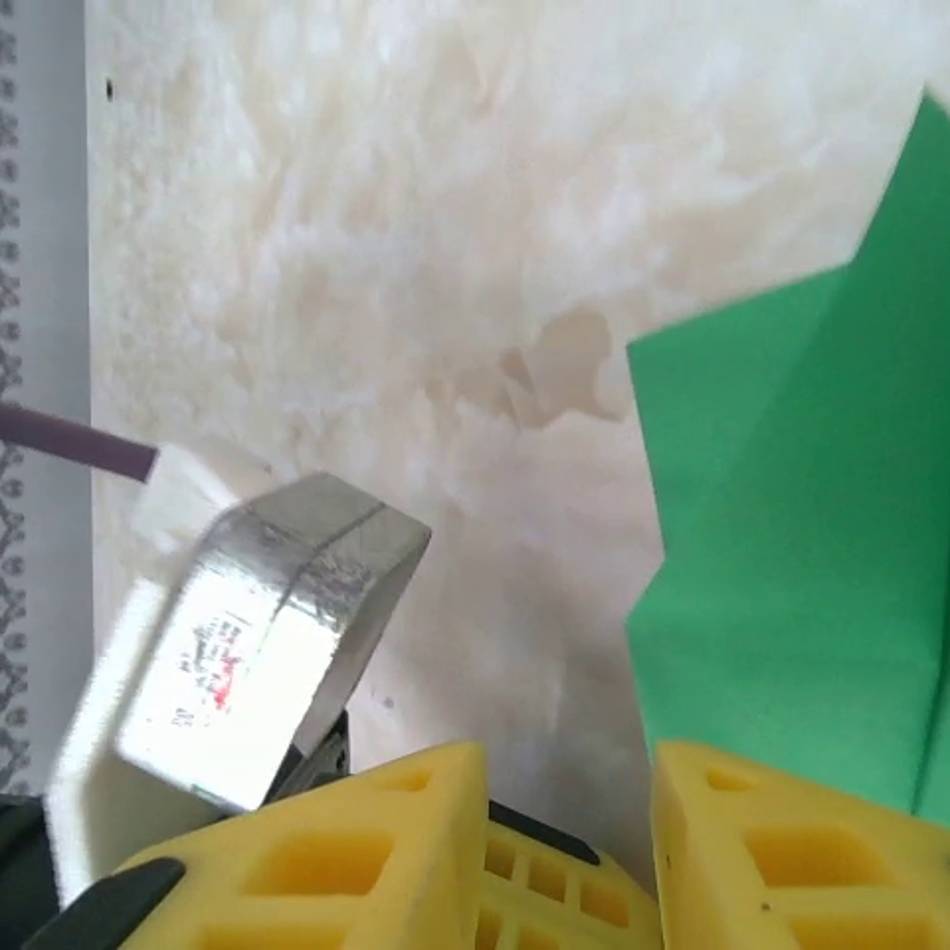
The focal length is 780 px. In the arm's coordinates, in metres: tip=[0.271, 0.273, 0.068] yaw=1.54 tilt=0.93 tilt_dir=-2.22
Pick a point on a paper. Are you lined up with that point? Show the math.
Paper: pixel (919, 602)
Spot straight below the gripper: (819, 697)
Error right in the picture ≈ 0.017 m
Error up in the picture ≈ 0.018 m
Picture right, in the arm's axes = (cos(yaw), sin(yaw)) = (cos(1.54), sin(1.54)) = (0.031, 1.000)
Picture up, in the arm's axes = (-sin(yaw), cos(yaw)) = (-1.000, 0.031)
Move = error right × picture right + error up × picture up = 0.017 × (0.031, 1.000) + 0.018 × (-1.000, 0.031) = (-0.017, 0.018) m
New position = tip + move = (0.271, 0.273) + (-0.017, 0.018) = (0.254, 0.291) m
Distance to move = √((-0.017)² + 0.018²) = 0.025 m
Lined up (within 0.02 m)? 0.025 ≥ 0.02, so no
